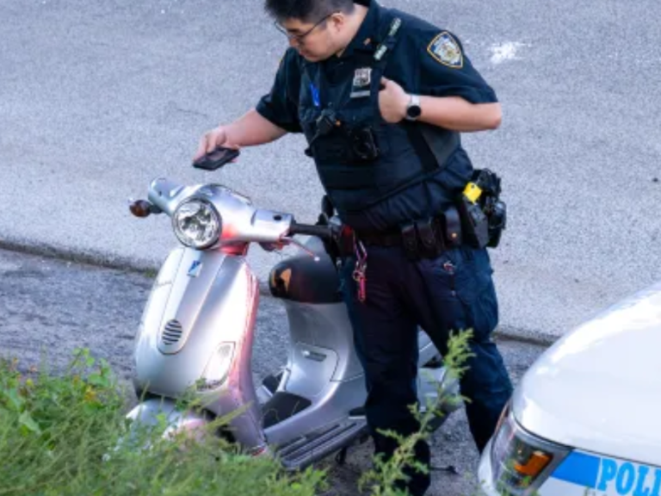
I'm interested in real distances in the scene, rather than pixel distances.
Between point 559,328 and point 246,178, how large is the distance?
364cm

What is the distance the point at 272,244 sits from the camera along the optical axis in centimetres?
905

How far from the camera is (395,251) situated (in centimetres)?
903

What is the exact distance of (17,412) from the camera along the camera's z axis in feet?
25.5

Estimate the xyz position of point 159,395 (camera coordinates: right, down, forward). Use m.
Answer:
(-0.52, 0.45, 9.04)

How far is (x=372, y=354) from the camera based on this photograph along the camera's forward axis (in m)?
9.38

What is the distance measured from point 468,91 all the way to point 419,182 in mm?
348

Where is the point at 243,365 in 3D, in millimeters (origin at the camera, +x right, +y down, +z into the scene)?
(-272, 365, 9216)

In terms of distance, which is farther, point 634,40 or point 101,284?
point 634,40

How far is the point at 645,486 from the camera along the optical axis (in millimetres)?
6399

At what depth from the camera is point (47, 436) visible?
781 cm

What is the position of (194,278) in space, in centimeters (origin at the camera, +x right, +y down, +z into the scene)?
(-42, 9, 914)

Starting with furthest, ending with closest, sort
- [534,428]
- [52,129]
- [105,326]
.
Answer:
[52,129] → [105,326] → [534,428]

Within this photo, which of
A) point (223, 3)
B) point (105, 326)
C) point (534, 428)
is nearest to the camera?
point (534, 428)

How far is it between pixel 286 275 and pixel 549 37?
9.01 m

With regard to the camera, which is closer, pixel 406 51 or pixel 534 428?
pixel 534 428

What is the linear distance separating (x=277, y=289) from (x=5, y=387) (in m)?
1.75

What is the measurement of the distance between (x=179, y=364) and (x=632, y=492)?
2.70 metres

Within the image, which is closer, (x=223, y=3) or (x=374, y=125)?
(x=374, y=125)

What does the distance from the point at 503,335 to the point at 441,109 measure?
374 cm

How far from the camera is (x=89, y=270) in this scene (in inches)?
533

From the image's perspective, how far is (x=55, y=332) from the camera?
39.8 ft

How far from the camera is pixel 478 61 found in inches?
712
